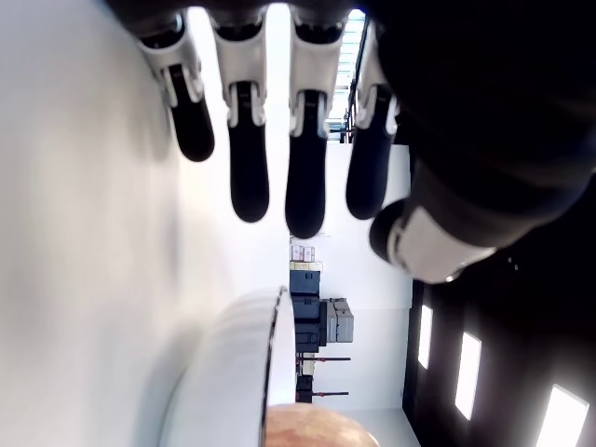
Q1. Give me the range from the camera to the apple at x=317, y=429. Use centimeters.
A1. About 12.3 centimeters from the camera.

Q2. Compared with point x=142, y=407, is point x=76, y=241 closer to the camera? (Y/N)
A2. Y

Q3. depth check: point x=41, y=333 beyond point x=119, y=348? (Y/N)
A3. N

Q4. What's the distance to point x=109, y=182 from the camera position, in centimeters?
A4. That's 7.4 centimeters.

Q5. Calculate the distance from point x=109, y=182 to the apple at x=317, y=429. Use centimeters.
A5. About 10.5 centimeters.

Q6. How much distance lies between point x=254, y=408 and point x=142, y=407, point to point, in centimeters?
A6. Around 3.2 centimeters, point to point.

